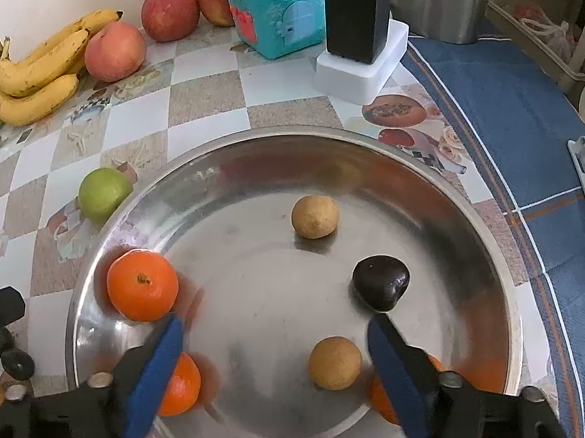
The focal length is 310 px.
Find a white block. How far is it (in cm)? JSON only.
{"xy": [354, 81], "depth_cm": 20.5}
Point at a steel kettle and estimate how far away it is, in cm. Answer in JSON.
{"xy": [447, 15], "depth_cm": 23.3}
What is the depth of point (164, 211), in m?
0.178
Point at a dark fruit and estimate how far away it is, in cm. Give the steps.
Pixel: (379, 276)
Edge pixels: (363, 302), (394, 257)
Size in the image = √((394 − 363)² + (302 − 257)²) = 55 px
True size ≈ 2.7 cm
Depth = focal length × true size ÷ size in the image = 310 × 2.7 ÷ 55 = 15.2 cm
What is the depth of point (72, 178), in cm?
22.9
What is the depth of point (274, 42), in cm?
23.8
